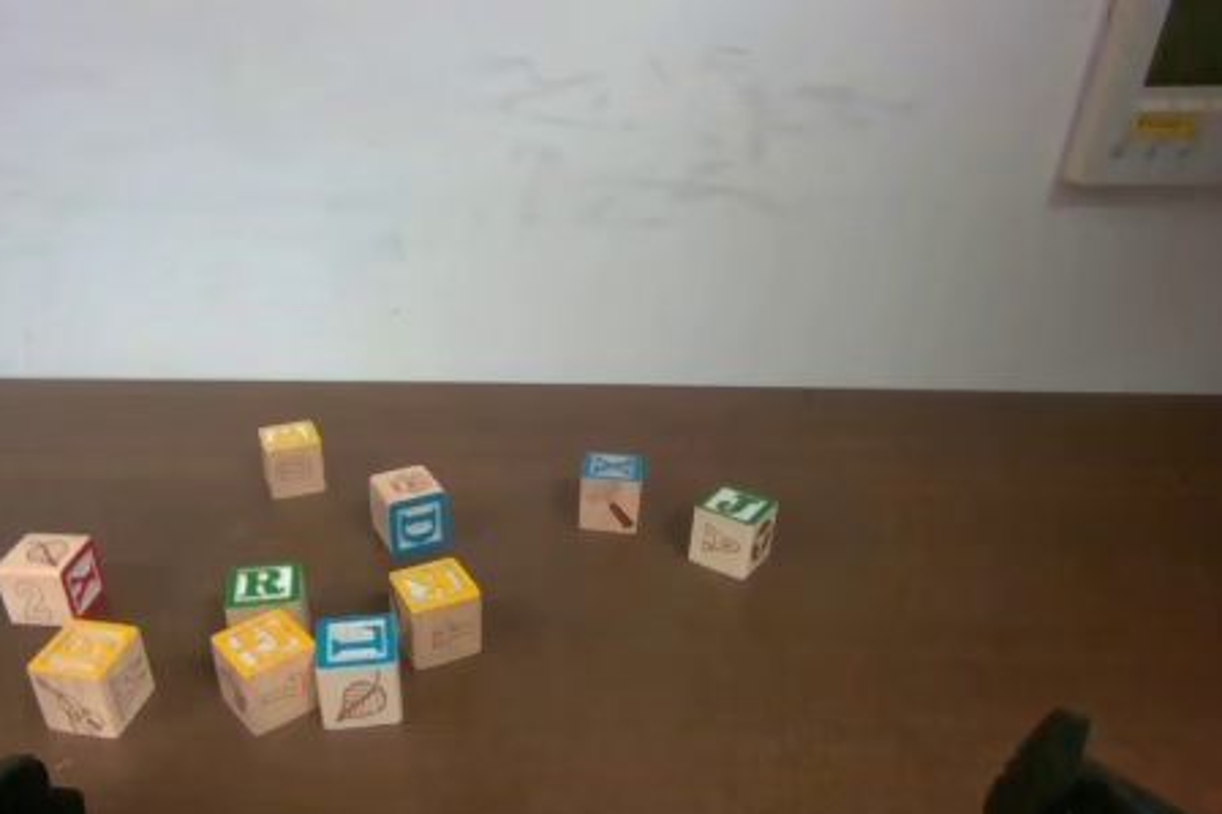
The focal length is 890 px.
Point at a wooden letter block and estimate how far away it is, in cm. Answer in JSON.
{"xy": [265, 652], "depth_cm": 33.3}
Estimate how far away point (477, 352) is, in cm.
63.7
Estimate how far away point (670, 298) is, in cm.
61.3
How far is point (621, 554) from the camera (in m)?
0.447
